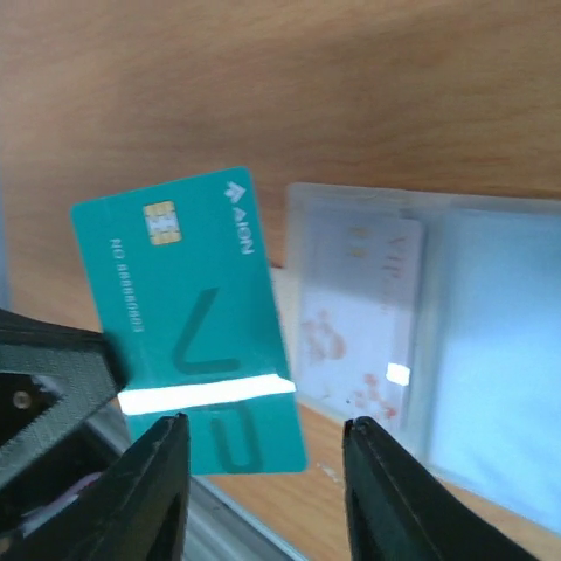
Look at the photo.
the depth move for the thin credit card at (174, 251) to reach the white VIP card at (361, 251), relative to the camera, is farther
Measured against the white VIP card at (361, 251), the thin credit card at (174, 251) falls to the left in the image.
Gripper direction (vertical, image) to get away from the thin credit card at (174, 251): down.
